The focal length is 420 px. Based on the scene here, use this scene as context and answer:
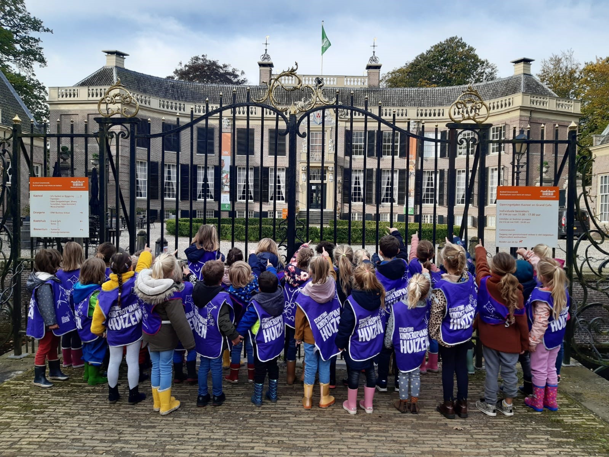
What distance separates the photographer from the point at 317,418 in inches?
141

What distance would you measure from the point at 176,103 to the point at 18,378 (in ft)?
68.9

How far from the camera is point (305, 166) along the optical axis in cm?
2811

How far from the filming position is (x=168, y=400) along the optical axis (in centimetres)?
362

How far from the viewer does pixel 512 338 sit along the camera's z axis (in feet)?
11.8

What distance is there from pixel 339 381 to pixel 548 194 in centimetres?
310

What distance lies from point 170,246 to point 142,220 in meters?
7.28

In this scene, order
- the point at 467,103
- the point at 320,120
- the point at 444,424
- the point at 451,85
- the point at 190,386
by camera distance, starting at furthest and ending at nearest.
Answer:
the point at 451,85, the point at 320,120, the point at 467,103, the point at 190,386, the point at 444,424

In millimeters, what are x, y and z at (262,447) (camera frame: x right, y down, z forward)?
(-314, 1630, 3125)

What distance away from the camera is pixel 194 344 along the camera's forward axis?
365 cm

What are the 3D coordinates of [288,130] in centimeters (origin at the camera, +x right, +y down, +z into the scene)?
(-19, -115, 495)

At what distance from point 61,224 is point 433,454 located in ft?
14.9

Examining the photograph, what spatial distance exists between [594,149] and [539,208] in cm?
2007

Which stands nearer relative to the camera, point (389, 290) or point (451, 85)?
point (389, 290)

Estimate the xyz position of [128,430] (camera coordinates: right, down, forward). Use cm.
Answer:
(-140, 161, 335)

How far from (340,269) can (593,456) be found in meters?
2.35

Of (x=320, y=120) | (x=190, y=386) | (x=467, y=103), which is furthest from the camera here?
(x=320, y=120)

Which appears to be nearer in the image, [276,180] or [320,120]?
[276,180]

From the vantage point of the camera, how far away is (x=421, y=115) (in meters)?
25.0

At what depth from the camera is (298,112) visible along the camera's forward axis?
5000 mm

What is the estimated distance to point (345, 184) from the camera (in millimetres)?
27172

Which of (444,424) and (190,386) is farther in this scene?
(190,386)

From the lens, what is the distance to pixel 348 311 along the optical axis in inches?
142
